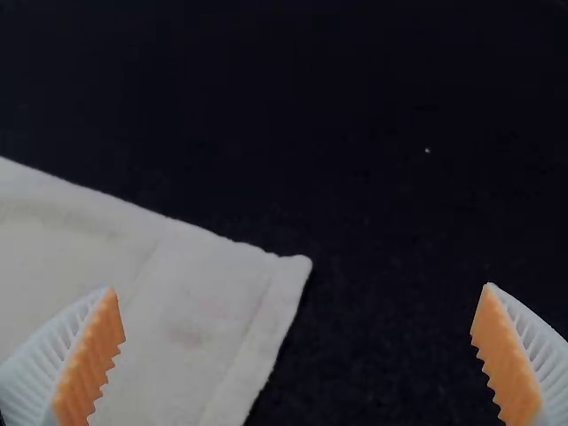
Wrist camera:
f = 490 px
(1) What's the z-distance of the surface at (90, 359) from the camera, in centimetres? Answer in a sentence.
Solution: The estimated depth of the surface at (90, 359) from the camera is 10.2 centimetres.
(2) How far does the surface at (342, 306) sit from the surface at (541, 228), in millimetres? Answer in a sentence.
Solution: The actual distance between the surface at (541, 228) and the surface at (342, 306) is close to 137 millimetres.
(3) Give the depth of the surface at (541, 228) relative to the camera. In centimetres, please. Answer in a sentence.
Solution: Looking through the camera, the surface at (541, 228) is about 26.6 centimetres away.
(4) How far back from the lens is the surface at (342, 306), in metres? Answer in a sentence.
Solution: From where the picture was taken, the surface at (342, 306) is about 0.244 metres away.
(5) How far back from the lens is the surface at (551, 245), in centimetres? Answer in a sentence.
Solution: From the lens, the surface at (551, 245) is about 25.8 centimetres away.
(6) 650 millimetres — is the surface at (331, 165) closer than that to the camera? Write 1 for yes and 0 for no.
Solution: 1
